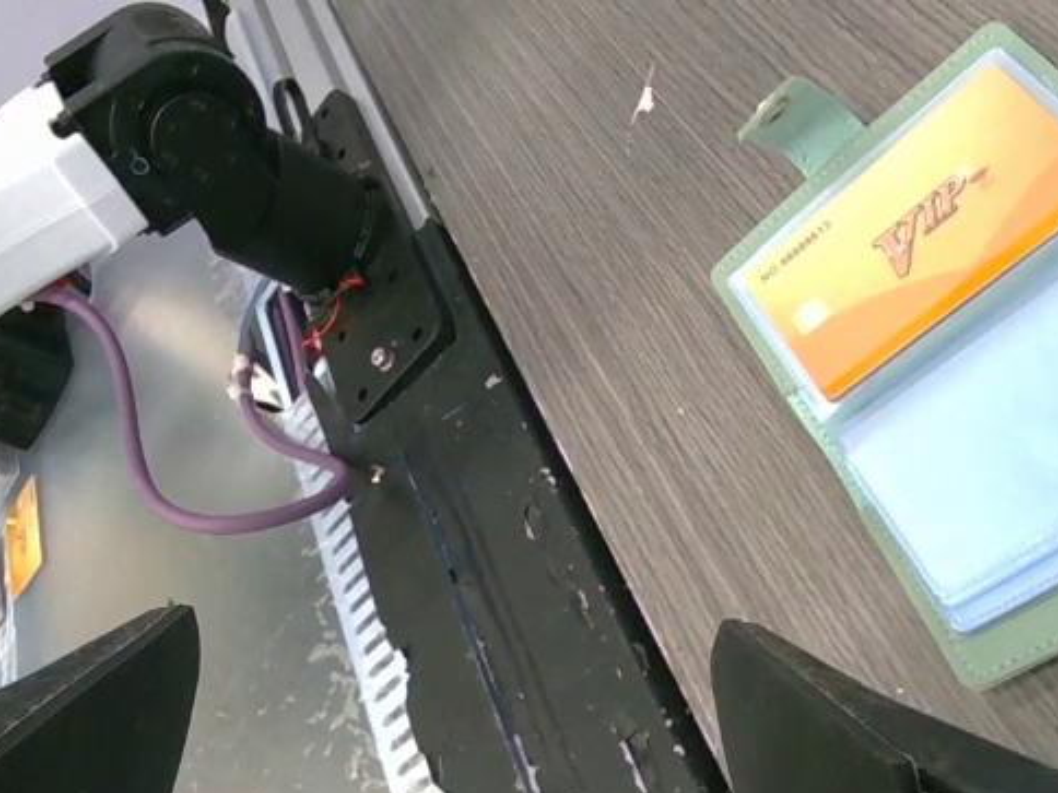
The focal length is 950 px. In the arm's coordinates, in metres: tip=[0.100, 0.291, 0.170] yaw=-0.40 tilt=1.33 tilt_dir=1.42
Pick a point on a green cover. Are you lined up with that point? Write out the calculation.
Green cover: pixel (803, 125)
Where the gripper would land, going straight down: (864, 730)
Offset right in the picture ≈ 0.018 m, after correcting for the viewing angle (in raw pixels, the point is left of the landing spot)
Offset up in the picture ≈ 0.177 m
Picture right, in the arm's axes = (cos(yaw), sin(yaw)) = (cos(-0.40), sin(-0.40)) = (0.921, -0.389)
Picture up, in the arm's axes = (-sin(yaw), cos(yaw)) = (0.389, 0.921)
Move = offset right * picture right + offset up * picture up = 0.018 * (0.921, -0.389) + 0.177 * (0.389, 0.921) = (0.085, 0.156) m
New position = tip + move = (0.100, 0.291) + (0.085, 0.156) = (0.185, 0.447) m
Distance to move = sqrt(0.085^2 + 0.156^2) = 0.178 m
Lined up (within 0.02 m)? 0.178 >= 0.02, so no
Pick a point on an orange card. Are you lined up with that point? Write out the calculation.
Orange card: pixel (989, 175)
Where the gripper would land, going straight down: (864, 730)
Offset right in the picture ≈ 0.060 m
Offset up in the picture ≈ 0.138 m
Picture right, in the arm's axes = (cos(yaw), sin(yaw)) = (cos(-0.40), sin(-0.40)) = (0.921, -0.389)
Picture up, in the arm's axes = (-sin(yaw), cos(yaw)) = (0.389, 0.921)
Move = offset right * picture right + offset up * picture up = 0.060 * (0.921, -0.389) + 0.138 * (0.389, 0.921) = (0.109, 0.104) m
New position = tip + move = (0.100, 0.291) + (0.109, 0.104) = (0.209, 0.395) m
Distance to move = sqrt(0.109^2 + 0.104^2) = 0.151 m
Lined up (within 0.02 m)? 0.151 >= 0.02, so no
